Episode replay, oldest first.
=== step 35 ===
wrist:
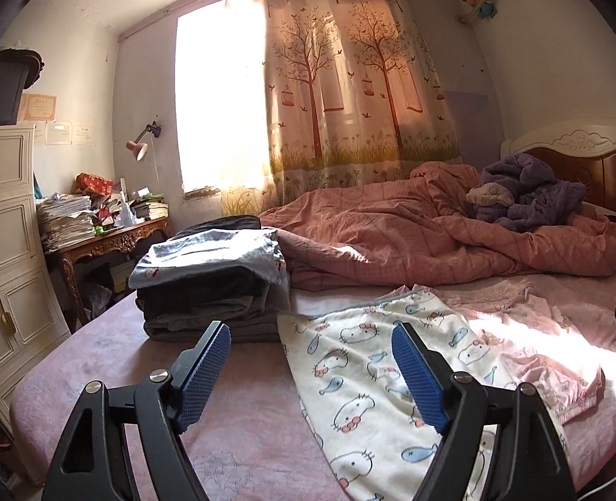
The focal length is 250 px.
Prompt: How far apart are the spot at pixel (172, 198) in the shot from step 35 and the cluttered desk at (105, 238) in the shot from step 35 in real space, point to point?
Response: 64.4 centimeters

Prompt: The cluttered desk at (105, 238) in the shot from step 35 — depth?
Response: 96.2 centimeters

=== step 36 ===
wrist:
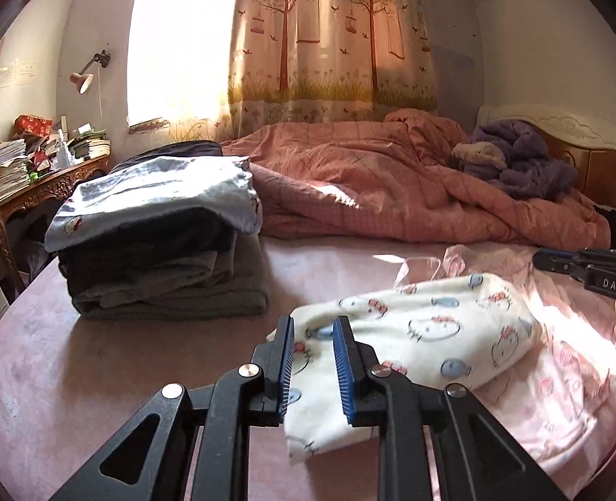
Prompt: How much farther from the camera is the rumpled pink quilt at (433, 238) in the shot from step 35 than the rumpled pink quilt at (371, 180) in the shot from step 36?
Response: 9.7 centimeters

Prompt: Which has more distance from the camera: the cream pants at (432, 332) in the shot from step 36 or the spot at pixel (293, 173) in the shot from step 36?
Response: the spot at pixel (293, 173) in the shot from step 36

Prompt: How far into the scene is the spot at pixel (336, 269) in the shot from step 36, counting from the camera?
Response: 38.3 centimeters

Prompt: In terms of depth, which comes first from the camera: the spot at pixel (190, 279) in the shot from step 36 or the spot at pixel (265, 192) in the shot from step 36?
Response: the spot at pixel (190, 279) in the shot from step 36

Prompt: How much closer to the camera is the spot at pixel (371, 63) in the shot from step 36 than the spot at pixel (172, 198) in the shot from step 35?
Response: 47.4 centimeters

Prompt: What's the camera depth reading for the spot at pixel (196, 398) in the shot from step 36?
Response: 6.4 centimeters

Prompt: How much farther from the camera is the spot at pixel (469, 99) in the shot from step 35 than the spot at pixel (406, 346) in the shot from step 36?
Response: 105.3 centimeters

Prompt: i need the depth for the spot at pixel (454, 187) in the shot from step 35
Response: 83.2 centimeters

